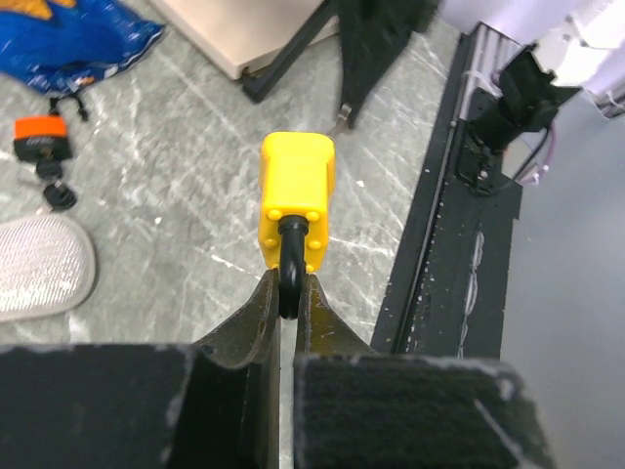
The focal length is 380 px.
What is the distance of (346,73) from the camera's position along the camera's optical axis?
0.822 feet

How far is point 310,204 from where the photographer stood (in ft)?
0.412

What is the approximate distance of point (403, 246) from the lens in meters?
0.474

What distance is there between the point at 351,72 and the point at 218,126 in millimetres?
245

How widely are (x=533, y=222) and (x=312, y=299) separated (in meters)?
0.547

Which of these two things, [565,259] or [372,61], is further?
[565,259]

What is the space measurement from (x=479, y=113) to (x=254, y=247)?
42.8 cm

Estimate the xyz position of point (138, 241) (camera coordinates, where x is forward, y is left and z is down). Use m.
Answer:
(0.372, 0.169, 0.005)

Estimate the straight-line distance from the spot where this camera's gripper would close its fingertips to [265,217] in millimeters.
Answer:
33

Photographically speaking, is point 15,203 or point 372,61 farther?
point 15,203

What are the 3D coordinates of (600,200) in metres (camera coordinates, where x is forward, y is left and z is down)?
(0.622, -0.475, -0.059)

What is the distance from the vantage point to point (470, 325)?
44.9 centimetres

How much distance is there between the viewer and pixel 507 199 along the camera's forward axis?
0.552 metres

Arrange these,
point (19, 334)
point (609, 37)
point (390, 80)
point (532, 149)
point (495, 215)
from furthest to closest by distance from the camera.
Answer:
point (532, 149), point (390, 80), point (495, 215), point (609, 37), point (19, 334)

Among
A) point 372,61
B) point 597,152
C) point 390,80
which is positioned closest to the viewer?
point 372,61

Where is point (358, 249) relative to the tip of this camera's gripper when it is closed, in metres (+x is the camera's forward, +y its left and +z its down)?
(0.297, -0.061, -0.003)

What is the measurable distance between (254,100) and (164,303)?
0.885ft

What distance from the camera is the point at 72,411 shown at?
0.104ft

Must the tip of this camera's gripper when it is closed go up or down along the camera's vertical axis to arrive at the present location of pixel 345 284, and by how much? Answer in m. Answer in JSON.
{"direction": "down", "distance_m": 0.035}

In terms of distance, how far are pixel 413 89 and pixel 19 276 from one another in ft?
1.807

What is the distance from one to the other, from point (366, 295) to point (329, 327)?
0.343m

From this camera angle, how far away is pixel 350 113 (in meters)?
0.272

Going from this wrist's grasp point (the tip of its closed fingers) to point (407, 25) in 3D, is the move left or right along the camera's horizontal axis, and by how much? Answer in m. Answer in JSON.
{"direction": "right", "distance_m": 0.063}

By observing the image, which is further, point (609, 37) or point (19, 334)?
point (609, 37)

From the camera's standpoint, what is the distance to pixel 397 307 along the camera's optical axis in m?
0.440

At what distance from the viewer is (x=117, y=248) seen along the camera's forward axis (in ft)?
1.195

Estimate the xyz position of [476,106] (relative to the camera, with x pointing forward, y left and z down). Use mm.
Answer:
(609, -264, -208)
